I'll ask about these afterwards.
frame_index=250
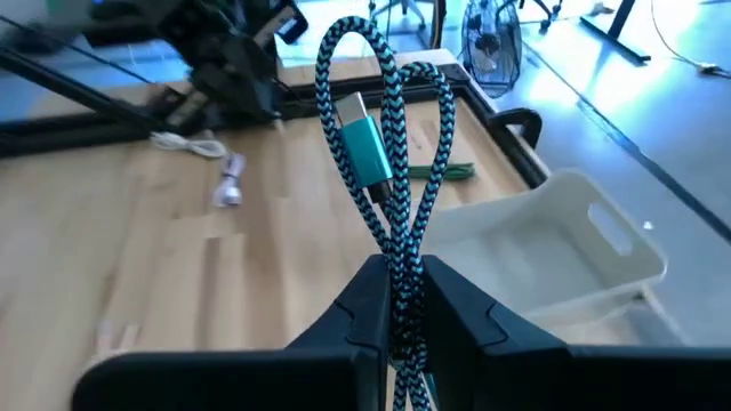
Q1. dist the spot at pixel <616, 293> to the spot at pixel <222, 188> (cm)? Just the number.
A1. 43.5

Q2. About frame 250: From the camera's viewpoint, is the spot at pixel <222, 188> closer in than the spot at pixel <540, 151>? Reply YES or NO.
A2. YES

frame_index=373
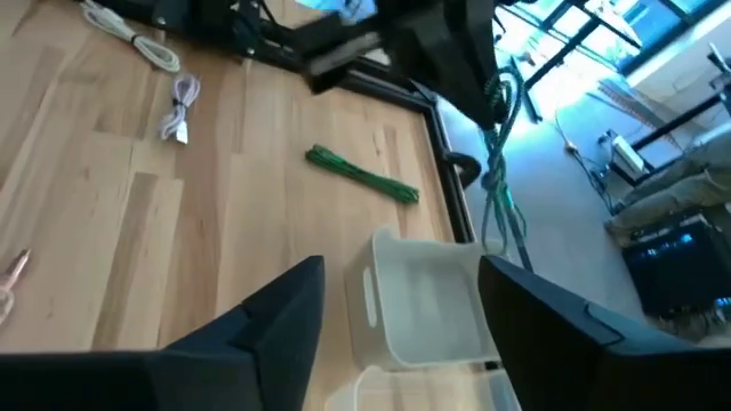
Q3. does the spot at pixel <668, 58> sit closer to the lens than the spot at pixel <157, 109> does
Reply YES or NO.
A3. NO

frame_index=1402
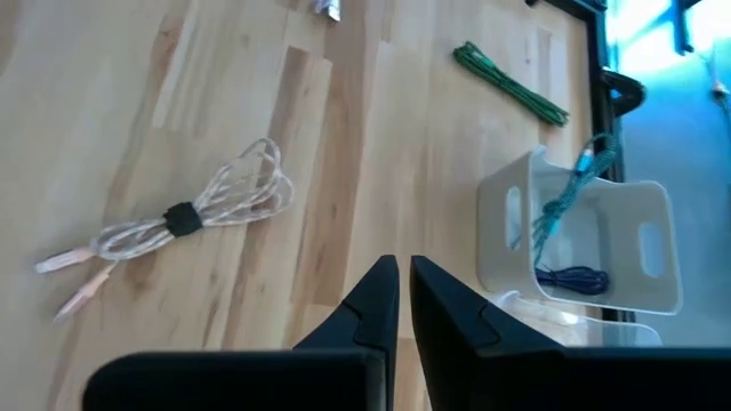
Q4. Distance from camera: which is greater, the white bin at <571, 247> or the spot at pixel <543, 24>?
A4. spot at pixel <543, 24>

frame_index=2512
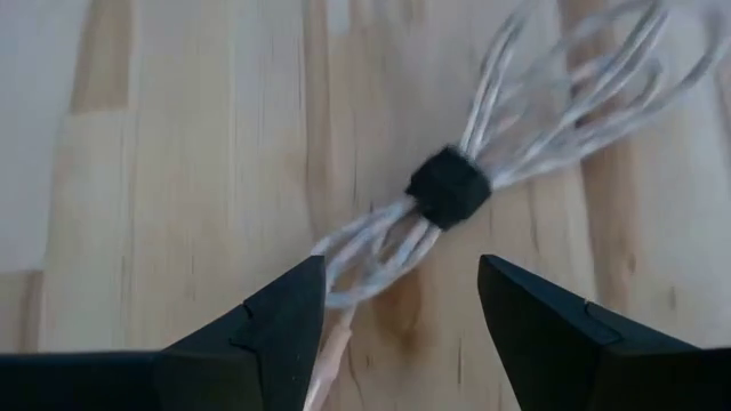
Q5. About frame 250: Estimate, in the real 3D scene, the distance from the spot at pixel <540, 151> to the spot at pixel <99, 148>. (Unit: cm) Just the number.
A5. 184.6

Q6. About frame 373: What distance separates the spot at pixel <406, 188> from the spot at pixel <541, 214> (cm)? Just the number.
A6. 203.2

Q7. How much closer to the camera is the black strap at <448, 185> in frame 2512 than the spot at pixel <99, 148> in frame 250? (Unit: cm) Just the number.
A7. 42.9

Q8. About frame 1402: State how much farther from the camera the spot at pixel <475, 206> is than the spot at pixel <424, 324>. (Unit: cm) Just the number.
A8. 31.0

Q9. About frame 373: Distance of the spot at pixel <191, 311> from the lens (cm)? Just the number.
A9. 33.0

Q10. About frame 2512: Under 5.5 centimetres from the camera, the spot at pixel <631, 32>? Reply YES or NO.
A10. NO

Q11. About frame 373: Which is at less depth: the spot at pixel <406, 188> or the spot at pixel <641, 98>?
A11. spot at pixel <406, 188>

